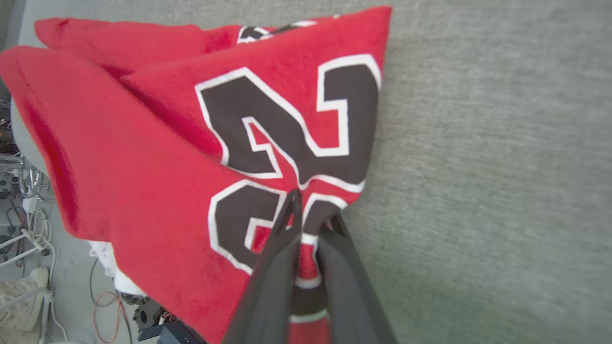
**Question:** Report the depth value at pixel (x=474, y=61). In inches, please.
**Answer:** 3.2 in

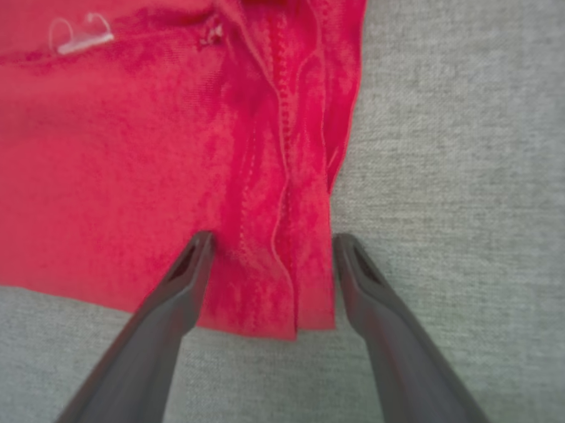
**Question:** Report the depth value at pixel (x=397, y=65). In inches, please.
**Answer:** 3.7 in

